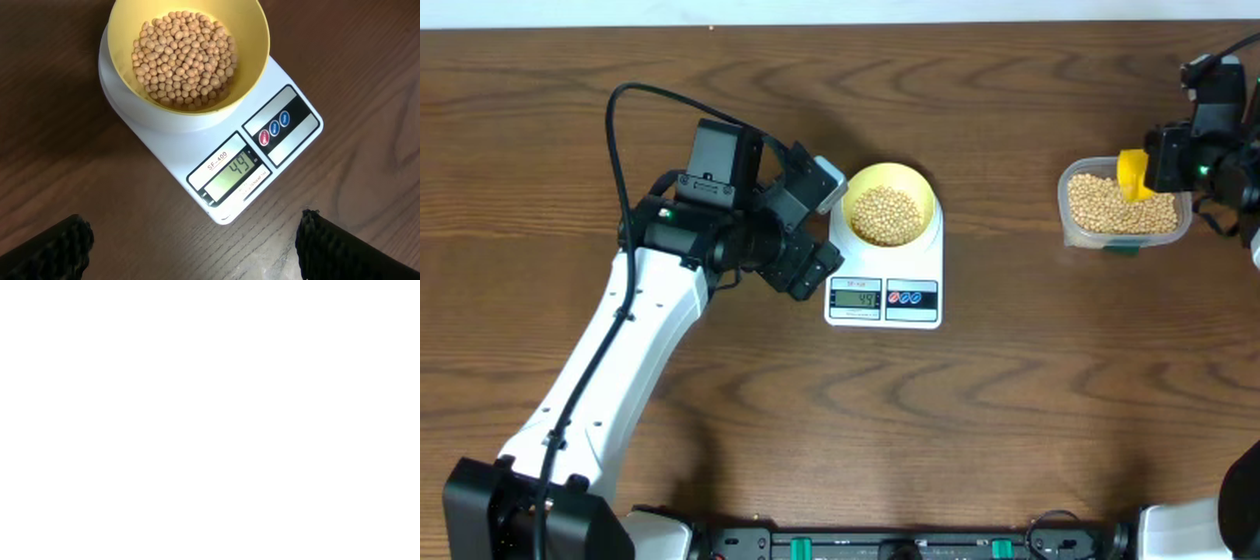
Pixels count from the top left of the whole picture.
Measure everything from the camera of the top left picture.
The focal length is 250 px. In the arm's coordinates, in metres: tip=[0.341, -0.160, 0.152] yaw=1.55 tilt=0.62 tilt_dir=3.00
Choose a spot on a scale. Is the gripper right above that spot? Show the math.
Scale: pixel (287, 135)
Spot straight below the gripper: (179, 199)
Offset right in the image ≈ 0.105 m
Offset up in the image ≈ 0.064 m
Image right, in the arm's axes = (cos(yaw), sin(yaw)) = (cos(1.55), sin(1.55)) = (0.021, 1.000)
Image up, in the arm's axes = (-sin(yaw), cos(yaw)) = (-1.000, 0.021)
Move = offset right * image right + offset up * image up = 0.105 * (0.021, 1.000) + 0.064 * (-1.000, 0.021) = (-0.062, 0.106) m
New position = tip + move = (0.341, -0.160) + (-0.062, 0.106) = (0.279, -0.054) m
Length of the move = sqrt((-0.062)^2 + 0.106^2) = 0.123 m
Lined up (within 0.02 m)? 0.123 >= 0.02, so no
